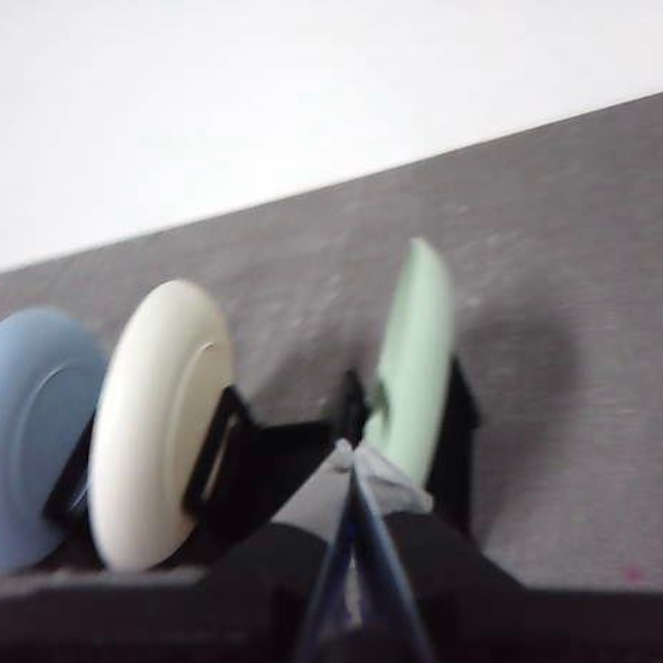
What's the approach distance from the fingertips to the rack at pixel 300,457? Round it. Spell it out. Thirty-three centimetres.
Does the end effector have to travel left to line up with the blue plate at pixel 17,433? Yes.
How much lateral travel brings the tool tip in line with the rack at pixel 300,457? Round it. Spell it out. Four centimetres left.
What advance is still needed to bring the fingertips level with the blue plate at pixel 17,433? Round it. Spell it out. Twenty-eight centimetres.
